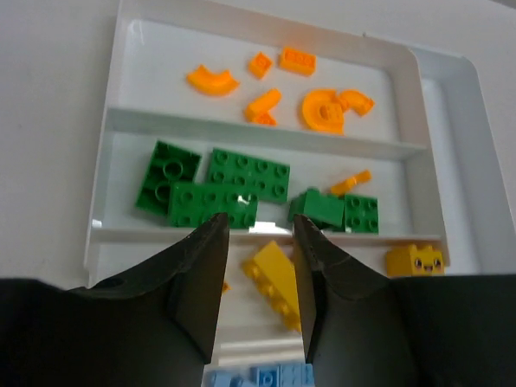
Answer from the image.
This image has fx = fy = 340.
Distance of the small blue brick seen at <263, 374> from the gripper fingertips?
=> About 136 mm.
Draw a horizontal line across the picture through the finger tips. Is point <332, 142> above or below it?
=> In the picture, point <332, 142> is above the finger tips.
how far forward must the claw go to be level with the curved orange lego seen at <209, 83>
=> 154 mm forward.
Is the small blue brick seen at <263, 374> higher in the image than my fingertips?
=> No.
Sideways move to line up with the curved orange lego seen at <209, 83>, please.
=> For the curved orange lego seen at <209, 83>: 49 mm to the left.
